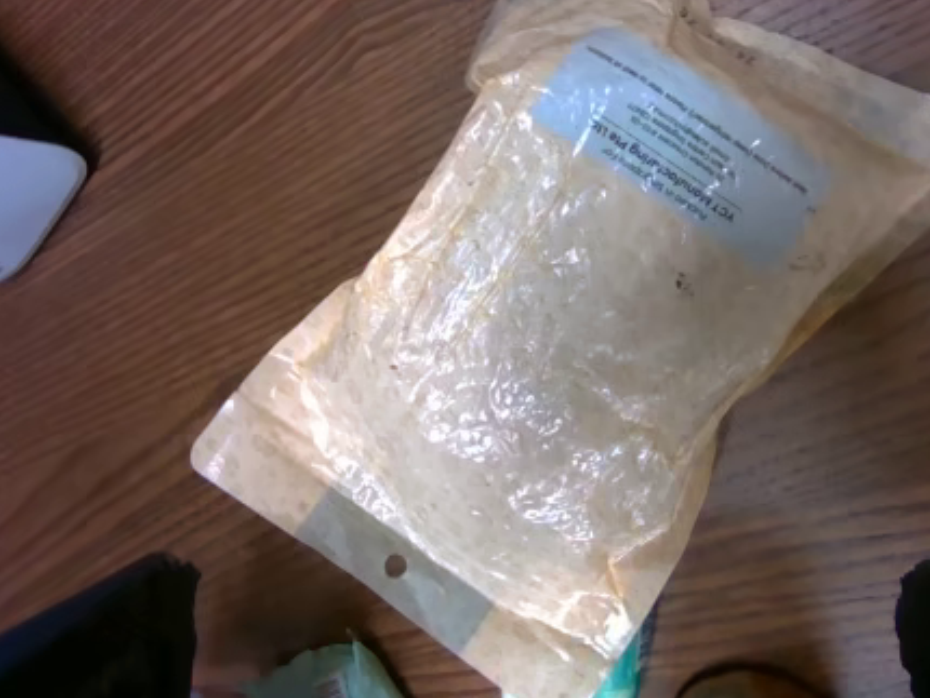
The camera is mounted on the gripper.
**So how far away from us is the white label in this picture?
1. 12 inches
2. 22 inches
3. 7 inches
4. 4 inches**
3

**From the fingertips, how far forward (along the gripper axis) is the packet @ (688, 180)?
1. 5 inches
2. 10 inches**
1

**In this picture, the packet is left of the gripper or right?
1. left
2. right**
2

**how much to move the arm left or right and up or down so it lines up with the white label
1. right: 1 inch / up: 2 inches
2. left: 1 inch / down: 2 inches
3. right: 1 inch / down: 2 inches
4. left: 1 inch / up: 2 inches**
1

